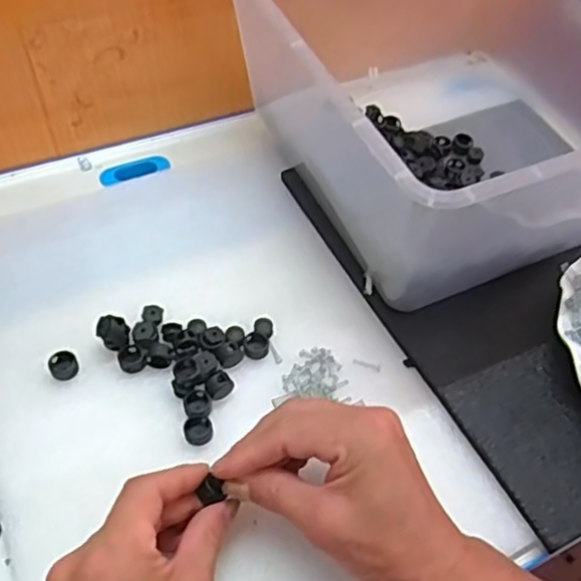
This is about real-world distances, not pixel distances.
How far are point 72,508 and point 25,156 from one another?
0.304 metres

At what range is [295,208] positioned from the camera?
54.1 centimetres

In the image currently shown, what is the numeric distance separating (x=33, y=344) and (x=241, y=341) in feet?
0.441

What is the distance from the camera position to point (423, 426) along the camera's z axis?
1.409ft

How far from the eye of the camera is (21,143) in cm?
56.0

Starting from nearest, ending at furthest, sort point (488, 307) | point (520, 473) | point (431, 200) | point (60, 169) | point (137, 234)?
1. point (431, 200)
2. point (520, 473)
3. point (488, 307)
4. point (137, 234)
5. point (60, 169)

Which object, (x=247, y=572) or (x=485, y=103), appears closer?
(x=247, y=572)

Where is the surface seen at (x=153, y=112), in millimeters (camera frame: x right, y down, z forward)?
(-116, -151, 594)

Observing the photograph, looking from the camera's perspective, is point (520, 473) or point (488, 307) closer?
point (520, 473)

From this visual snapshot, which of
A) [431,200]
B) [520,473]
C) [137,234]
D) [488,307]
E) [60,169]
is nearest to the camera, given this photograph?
[431,200]

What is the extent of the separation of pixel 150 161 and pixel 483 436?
0.355m

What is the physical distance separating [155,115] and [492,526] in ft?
1.393

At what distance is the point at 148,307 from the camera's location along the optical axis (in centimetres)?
46.5

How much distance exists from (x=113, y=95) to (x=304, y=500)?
37.8 centimetres

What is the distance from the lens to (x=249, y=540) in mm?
378

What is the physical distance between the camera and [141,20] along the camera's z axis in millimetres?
528

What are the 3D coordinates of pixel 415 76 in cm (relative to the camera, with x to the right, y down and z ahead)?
(11.9, -20.0, 64.0)

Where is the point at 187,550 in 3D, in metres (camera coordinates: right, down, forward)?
(-0.051, 0.129, 0.335)

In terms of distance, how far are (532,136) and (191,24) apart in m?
0.307

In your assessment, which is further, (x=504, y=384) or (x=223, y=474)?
(x=504, y=384)

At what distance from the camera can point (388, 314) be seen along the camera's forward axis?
1.550 feet

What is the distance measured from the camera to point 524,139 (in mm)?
596

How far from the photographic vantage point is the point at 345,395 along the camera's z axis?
435 mm
